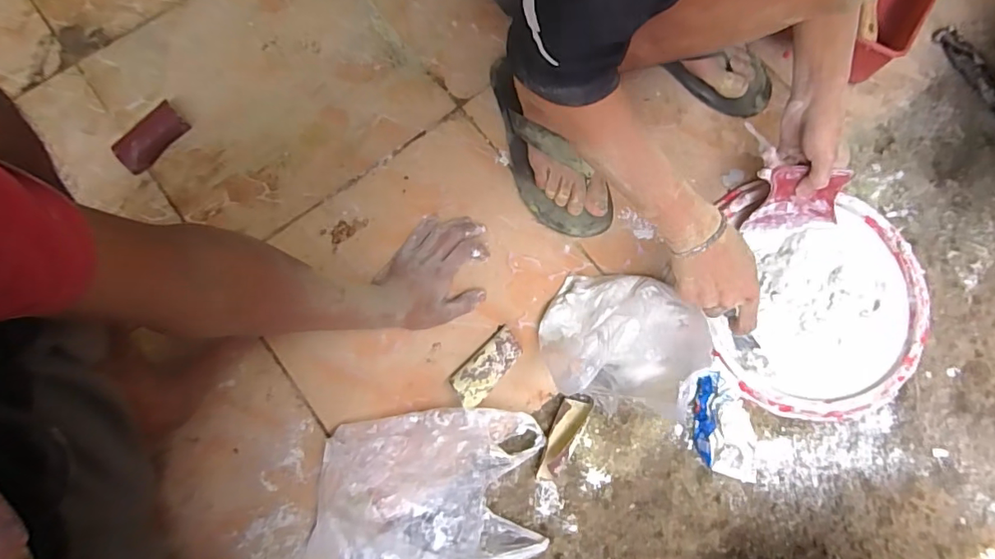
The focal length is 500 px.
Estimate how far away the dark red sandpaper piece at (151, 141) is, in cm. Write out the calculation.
Edges: (122, 164), (177, 112)
True size ≈ 10.6 cm
Size in pixels = sqrt((177 - 122)^2 + (164 - 112)^2) = 76 px
Depth = focal length * true size / size in pixels = 500 * 10.6 / 76 = 69.7 cm
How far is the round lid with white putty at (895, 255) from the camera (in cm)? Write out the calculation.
Edges: (839, 193), (839, 420)
True size ≈ 29.0 cm
Size in pixels = 420 - 193 = 227 px
Depth = focal length * true size / size in pixels = 500 * 29.0 / 227 = 63.9 cm
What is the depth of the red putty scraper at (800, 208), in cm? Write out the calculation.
Edges: (740, 229), (852, 174)
True size ≈ 15.7 cm
Size in pixels = sqrt((852 - 740)^2 + (229 - 174)^2) = 125 px
Depth = focal length * true size / size in pixels = 500 * 15.7 / 125 = 62.8 cm
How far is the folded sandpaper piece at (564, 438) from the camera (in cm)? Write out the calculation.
Edges: (579, 397), (544, 480)
True size ≈ 10.7 cm
Size in pixels = sqrt((579 - 544)^2 + (480 - 397)^2) = 90 px
Depth = focal length * true size / size in pixels = 500 * 10.7 / 90 = 59.4 cm
